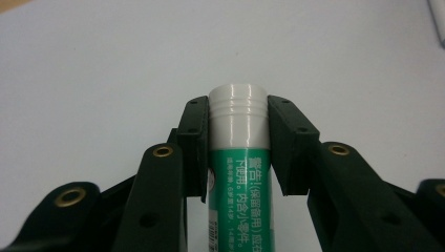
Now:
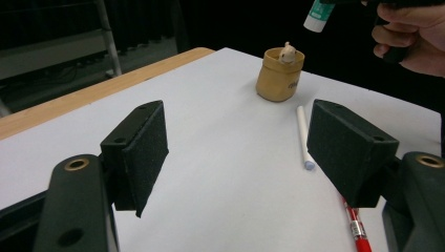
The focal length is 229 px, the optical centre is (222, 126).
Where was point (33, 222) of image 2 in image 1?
on the gripper
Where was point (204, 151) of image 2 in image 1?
[306, 19]
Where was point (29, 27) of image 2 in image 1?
out of view
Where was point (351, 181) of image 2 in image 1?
on the gripper
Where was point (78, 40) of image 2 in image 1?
out of view
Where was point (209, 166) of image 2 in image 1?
[317, 36]
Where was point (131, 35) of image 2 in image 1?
out of view
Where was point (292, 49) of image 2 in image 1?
out of view
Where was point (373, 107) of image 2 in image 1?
out of view
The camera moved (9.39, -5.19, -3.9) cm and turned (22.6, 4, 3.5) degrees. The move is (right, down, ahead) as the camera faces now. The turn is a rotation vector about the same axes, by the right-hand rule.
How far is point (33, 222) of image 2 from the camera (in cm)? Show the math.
Match in image 1: it moves with the camera, so can't triangulate
Depth by eye ≈ 6.3 cm
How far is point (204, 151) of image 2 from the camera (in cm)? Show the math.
Match in image 1: (306, 19)
Lens distortion: small
With the camera's turn undone = (306, 19) rotated by (-22.6, -4, -3.5) degrees = (278, 114)
Disparity in x = 278 - 204 = 74 px
Pixels from centre = 278 - 222 = 56 px
Depth = (focal length * move right - pixels from centre * move ahead) / disparity = (229 * 9.39 - 56 * (-3.9)) / 74 = (2150.31 - (-218.4)) / 74 = 2368.71 / 74 = 32.0 cm
